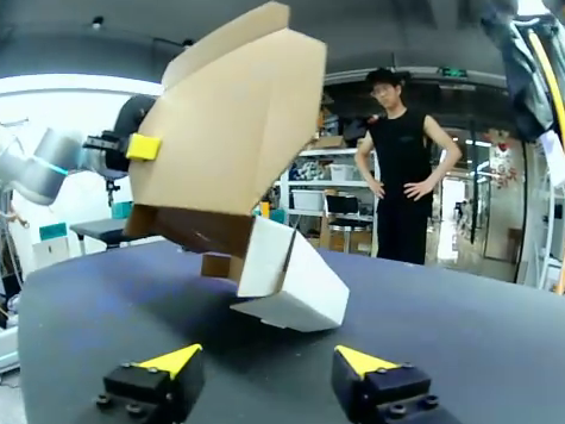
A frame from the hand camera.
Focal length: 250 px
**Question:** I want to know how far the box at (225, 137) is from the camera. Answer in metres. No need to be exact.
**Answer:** 0.16 m

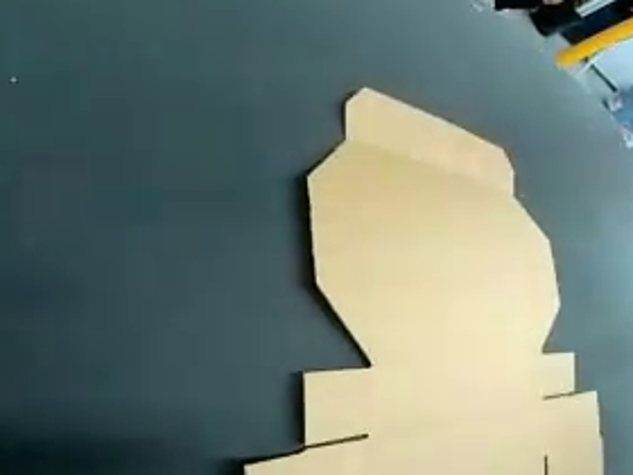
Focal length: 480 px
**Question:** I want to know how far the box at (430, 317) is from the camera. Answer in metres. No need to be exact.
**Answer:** 0.29 m

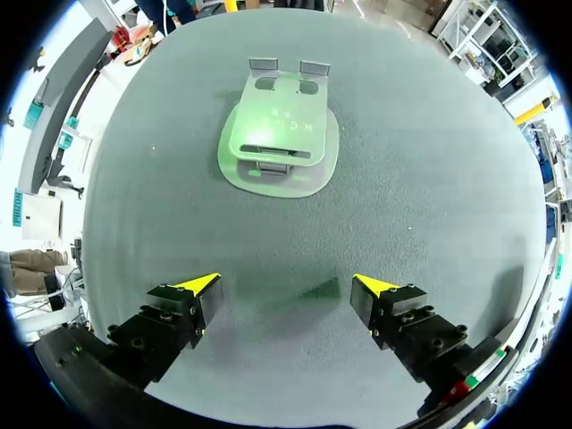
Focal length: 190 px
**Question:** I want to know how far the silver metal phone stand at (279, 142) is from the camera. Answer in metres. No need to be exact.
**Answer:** 0.11 m

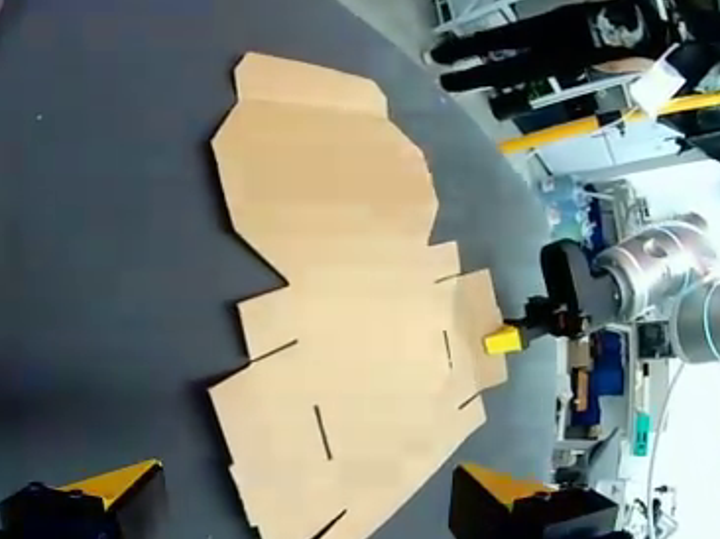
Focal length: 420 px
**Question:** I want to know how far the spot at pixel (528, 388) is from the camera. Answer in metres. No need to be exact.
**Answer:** 0.61 m

